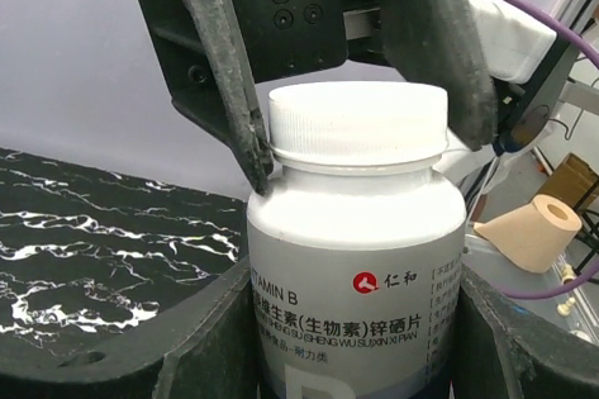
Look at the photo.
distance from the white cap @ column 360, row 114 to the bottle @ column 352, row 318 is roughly 4.0 cm
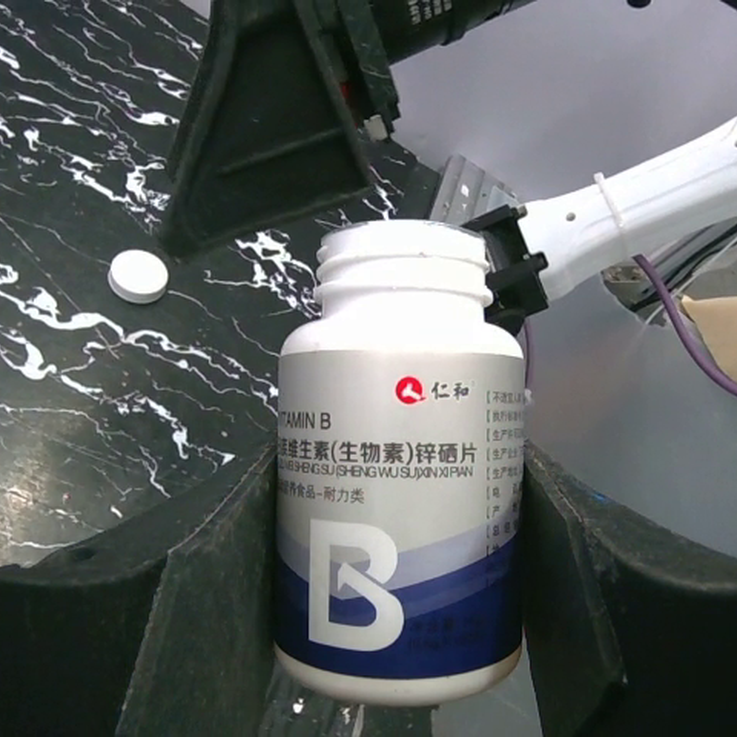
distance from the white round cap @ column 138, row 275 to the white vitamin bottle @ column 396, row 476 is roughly 39.8 cm
